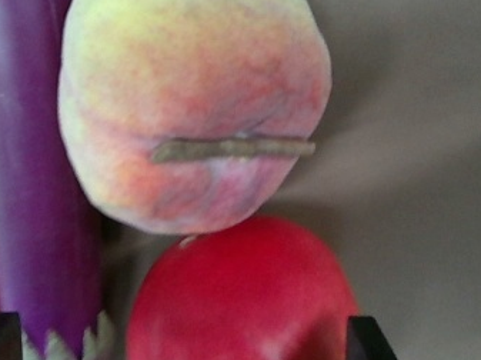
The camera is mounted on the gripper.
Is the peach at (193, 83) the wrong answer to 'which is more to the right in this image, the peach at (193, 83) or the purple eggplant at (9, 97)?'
no

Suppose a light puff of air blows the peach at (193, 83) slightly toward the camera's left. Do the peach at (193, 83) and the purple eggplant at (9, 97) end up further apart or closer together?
closer together

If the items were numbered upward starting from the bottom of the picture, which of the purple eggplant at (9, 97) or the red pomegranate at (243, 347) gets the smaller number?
the red pomegranate

